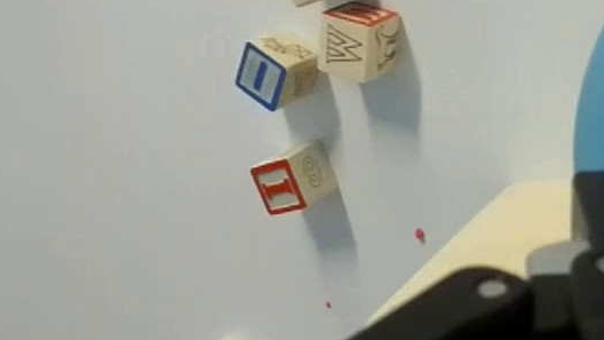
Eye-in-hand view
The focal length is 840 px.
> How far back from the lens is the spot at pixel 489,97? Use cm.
Around 41.9 cm.
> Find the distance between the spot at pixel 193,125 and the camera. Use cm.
Around 56.4 cm.
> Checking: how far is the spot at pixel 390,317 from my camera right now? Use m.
Around 0.115 m.
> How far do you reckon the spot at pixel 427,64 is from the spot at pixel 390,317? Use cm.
Around 33.3 cm.
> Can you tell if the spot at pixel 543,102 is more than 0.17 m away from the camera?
Yep.
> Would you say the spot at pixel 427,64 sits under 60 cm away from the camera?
Yep.
